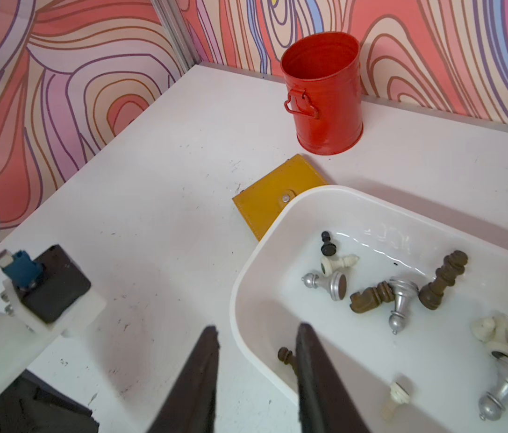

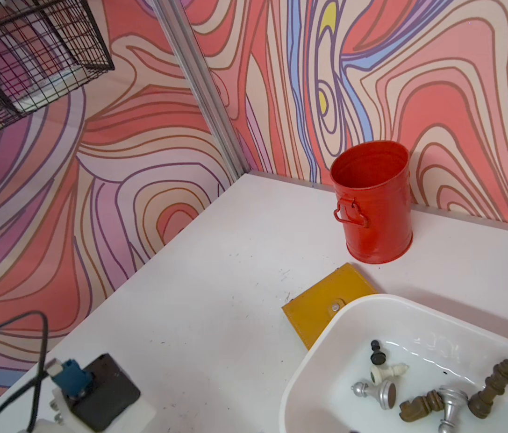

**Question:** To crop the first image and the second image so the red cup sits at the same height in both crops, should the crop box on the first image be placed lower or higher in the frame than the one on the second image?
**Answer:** higher

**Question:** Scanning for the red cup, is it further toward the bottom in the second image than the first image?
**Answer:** yes

